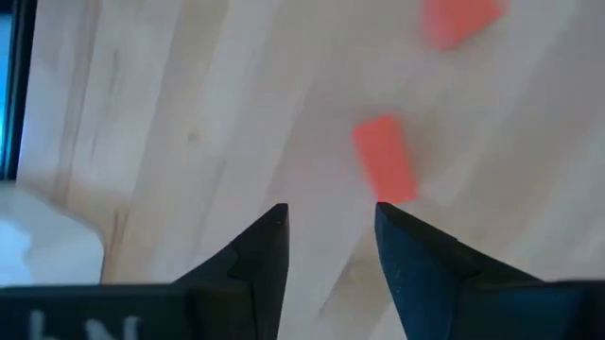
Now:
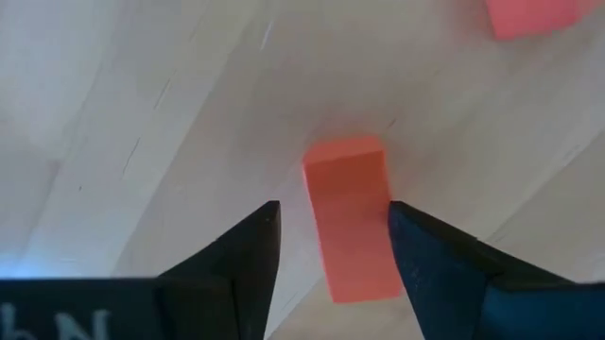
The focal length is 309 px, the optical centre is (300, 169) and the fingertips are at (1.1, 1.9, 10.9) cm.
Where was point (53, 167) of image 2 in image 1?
[219, 159]
